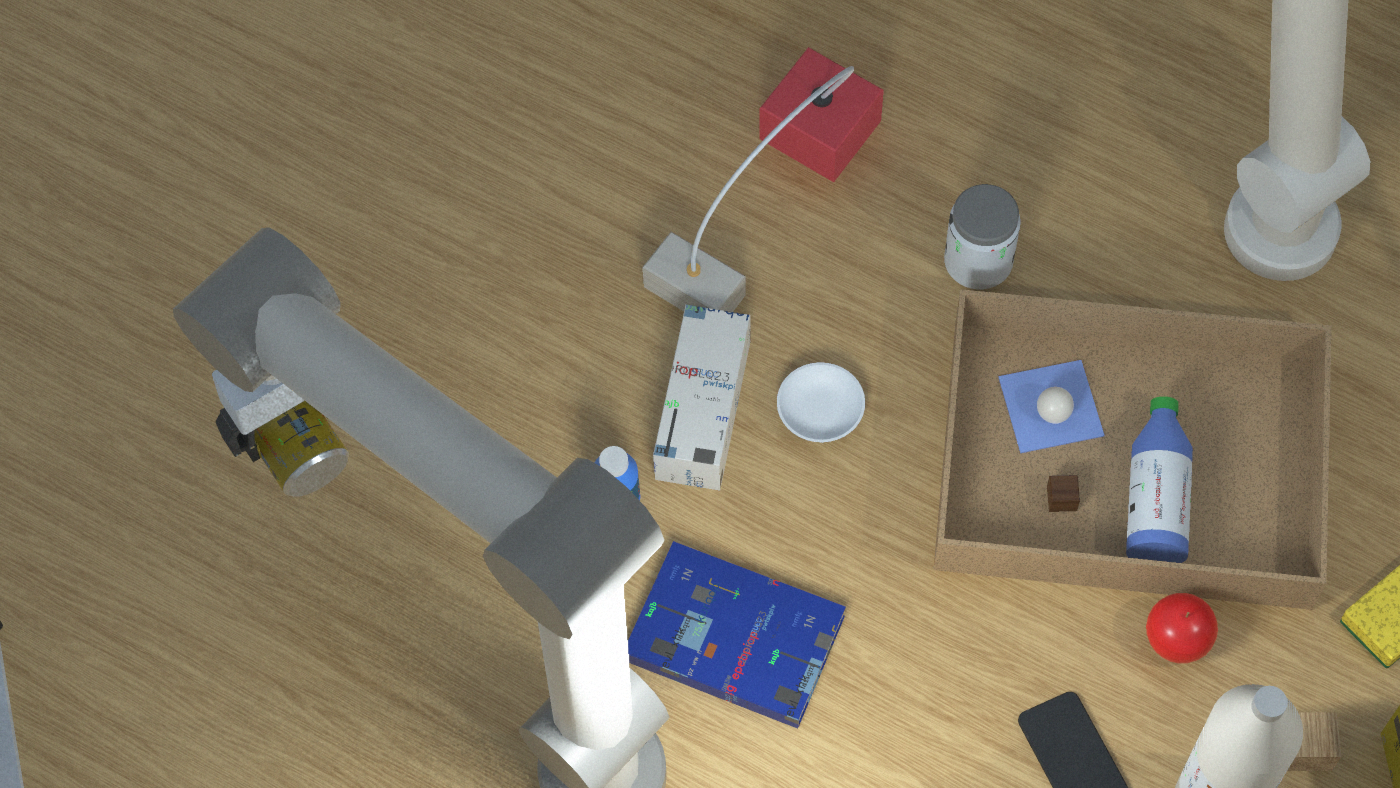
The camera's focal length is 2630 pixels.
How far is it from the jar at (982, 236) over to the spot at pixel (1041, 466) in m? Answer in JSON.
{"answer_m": 0.26}
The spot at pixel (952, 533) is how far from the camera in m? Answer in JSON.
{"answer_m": 2.81}
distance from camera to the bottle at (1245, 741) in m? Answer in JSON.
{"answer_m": 2.43}
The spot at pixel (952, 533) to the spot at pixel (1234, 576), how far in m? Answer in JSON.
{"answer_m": 0.30}
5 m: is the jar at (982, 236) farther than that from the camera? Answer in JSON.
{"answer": false}
